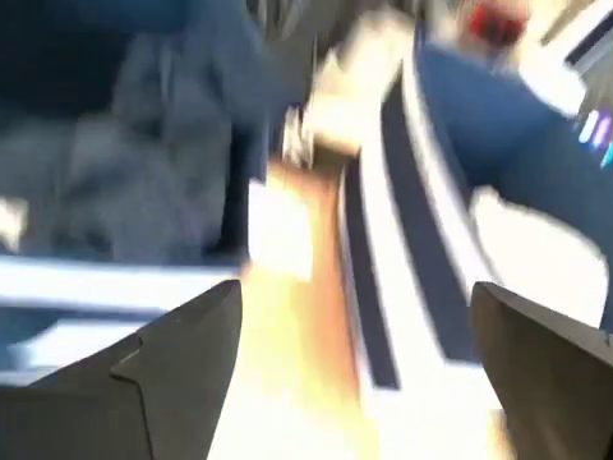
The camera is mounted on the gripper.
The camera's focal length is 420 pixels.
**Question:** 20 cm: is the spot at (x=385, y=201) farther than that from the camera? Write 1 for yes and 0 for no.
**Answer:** 1

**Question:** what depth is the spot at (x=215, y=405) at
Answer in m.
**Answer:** The camera is 0.085 m from the spot at (x=215, y=405).

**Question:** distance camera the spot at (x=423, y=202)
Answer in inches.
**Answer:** I'd say 15.1 in.

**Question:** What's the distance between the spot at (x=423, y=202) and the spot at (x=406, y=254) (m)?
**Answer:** It comes to 0.058 m.

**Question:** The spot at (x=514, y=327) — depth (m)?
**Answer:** The spot at (x=514, y=327) sits about 0.085 m away.

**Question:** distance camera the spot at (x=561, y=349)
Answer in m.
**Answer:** The camera is 0.071 m from the spot at (x=561, y=349).

